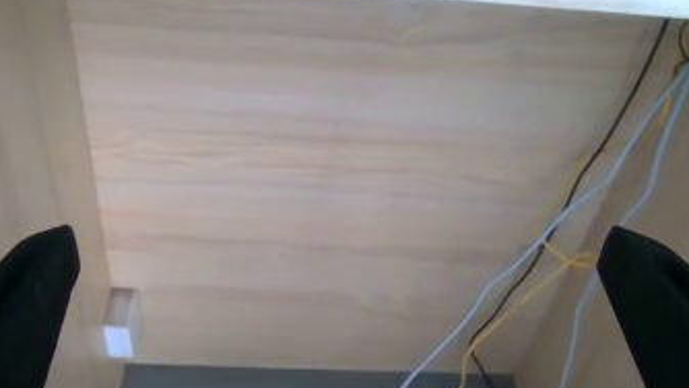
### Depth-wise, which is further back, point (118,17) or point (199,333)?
Point (199,333)

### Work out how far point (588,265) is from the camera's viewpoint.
1.082 m

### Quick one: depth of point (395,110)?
0.919 m

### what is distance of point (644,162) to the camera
0.944 m

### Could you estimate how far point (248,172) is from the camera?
0.956 m

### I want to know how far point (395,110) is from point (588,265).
0.415 m

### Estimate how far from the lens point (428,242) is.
1.073 m

